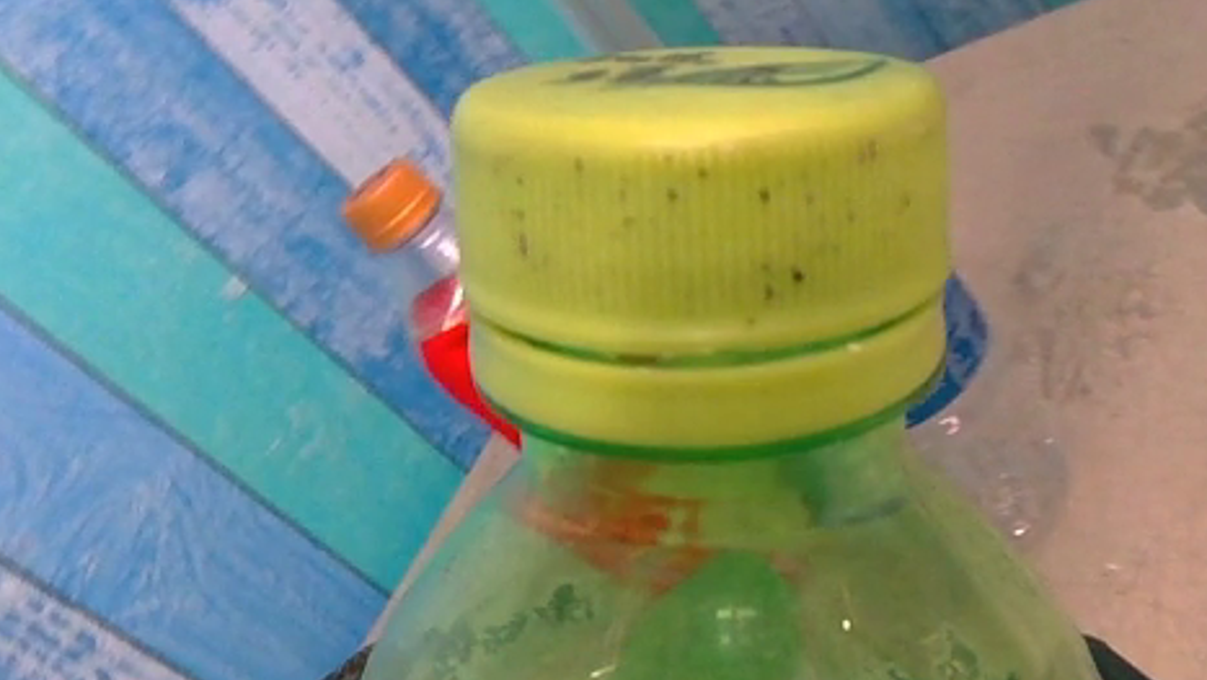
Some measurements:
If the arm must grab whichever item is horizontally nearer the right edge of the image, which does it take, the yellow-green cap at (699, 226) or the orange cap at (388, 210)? the yellow-green cap
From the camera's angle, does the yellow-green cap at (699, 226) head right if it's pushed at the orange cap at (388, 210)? no
